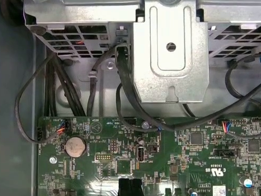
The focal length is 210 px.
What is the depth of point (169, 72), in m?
0.133
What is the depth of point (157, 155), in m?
0.212
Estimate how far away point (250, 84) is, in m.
0.227
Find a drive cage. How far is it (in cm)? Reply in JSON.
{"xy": [169, 41], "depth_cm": 13.4}
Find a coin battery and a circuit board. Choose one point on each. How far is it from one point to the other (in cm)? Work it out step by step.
Coin battery: at (75, 146), depth ≈ 20.7 cm
Circuit board: at (182, 151), depth ≈ 21.1 cm
Gap across the image ≈ 10.8 cm
Depth gap = 21.1 − 20.7 = 0.4 cm
Straight-line distance = √(gap across the image² + depth gap²) = √(10.8² + 0.4²) = 10.8 cm
